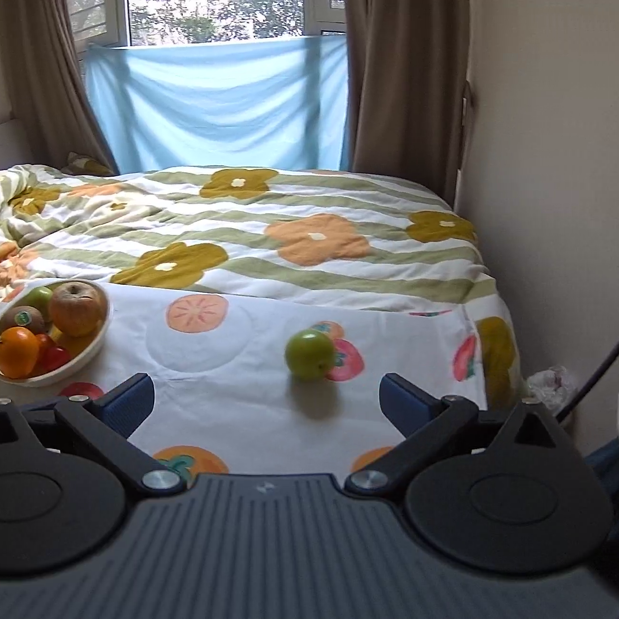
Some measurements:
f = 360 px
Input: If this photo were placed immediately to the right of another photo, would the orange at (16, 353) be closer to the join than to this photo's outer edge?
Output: yes
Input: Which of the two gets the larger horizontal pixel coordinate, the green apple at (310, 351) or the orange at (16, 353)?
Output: the green apple
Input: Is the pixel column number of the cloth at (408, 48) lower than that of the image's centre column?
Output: no
